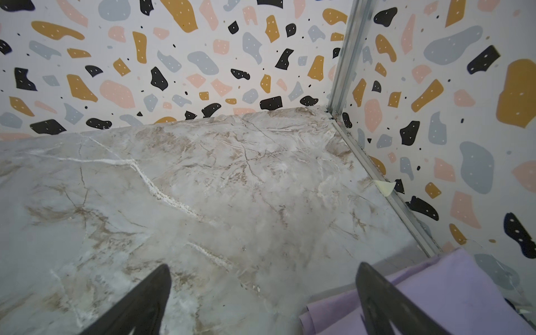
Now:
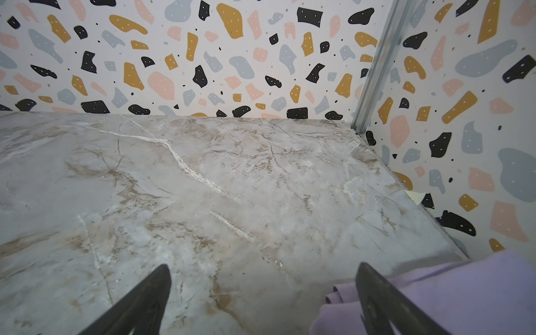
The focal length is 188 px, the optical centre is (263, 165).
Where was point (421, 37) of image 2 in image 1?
[391, 13]
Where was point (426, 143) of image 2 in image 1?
[397, 130]
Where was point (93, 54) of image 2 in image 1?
[26, 70]
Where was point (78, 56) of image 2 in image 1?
[9, 75]
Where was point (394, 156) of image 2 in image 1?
[369, 140]
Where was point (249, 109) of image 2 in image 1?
[219, 106]
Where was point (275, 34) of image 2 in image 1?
[234, 22]
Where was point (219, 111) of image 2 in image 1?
[187, 113]
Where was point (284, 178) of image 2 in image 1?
[259, 189]
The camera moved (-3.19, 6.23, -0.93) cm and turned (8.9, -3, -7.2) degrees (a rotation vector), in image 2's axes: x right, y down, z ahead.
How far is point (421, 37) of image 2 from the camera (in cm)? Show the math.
Same point in image 1: (391, 13)
Lens distortion: small, but non-square pixels can throw off triangulation
Depth by eye ≈ 34.9 cm
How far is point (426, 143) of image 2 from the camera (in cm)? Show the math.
Same point in image 1: (397, 130)
Lens distortion: small
Corrected for the turn = (397, 130) rotated by (-8.9, 3, 7.2) degrees = (413, 177)
Parallax in y = 177 - 143 = 34 px
Pixels from centre = 177 - 165 = 12 px
Depth = (focal length × move down - pixels from centre × move ahead) / parallax = (188 × 6.23 - 12 × (-0.93)) / 34 = (1171.24 - (-11.16)) / 34 = 1182.4 / 34 = 34.8 cm
